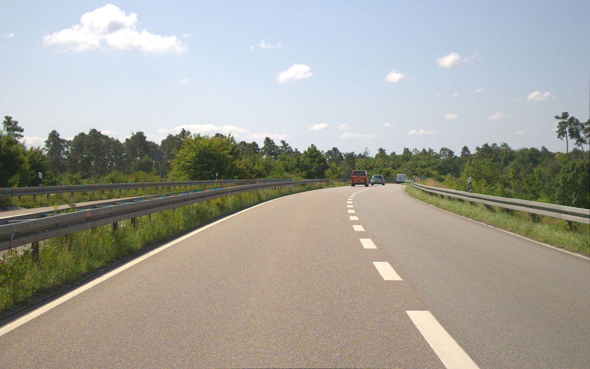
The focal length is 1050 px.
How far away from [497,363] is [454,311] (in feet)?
10.1

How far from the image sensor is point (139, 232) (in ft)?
70.3

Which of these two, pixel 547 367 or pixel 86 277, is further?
pixel 86 277

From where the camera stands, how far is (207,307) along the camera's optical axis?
11.6 metres

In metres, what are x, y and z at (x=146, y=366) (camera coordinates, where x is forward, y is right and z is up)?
(8.15, -1.13, -1.42)

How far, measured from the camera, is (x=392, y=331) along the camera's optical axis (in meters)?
10.0

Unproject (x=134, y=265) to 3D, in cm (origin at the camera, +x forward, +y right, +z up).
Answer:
(1625, -245, -130)

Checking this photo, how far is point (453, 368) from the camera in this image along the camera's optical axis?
26.8 ft

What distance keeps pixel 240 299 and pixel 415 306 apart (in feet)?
6.73

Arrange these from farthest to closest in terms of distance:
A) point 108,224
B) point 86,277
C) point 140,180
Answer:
point 140,180, point 108,224, point 86,277

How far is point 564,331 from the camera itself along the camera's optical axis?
10.2 metres

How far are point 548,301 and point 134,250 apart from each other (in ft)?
25.6

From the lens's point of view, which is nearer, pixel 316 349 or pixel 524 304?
pixel 316 349

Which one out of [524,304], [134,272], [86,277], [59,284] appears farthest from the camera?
[134,272]

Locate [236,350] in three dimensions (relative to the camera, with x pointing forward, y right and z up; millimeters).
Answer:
(8874, -475, -1416)

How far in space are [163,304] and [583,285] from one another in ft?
19.9

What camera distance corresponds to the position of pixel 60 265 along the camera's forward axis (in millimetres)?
14628

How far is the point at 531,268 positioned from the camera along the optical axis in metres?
16.8

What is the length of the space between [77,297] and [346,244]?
9969mm

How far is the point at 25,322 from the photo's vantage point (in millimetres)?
10309

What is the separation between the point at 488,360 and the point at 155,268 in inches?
326

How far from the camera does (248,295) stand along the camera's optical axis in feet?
41.5

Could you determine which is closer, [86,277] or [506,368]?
[506,368]
